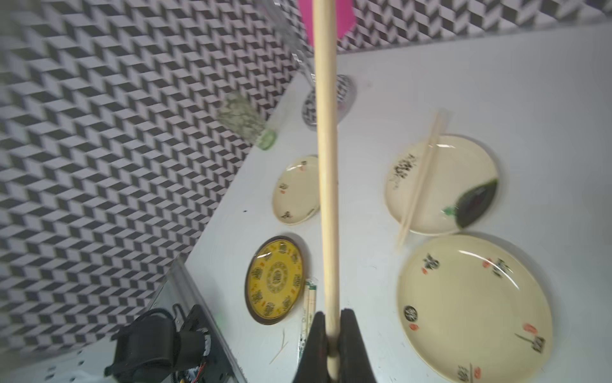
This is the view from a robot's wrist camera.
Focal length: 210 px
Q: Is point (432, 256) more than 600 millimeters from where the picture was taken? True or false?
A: false
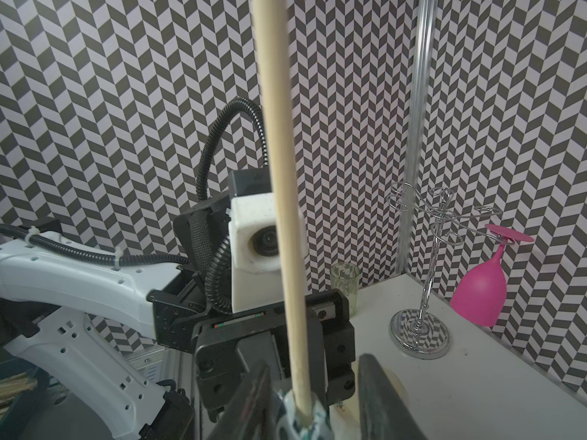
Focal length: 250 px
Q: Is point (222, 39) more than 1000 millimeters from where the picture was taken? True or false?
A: false
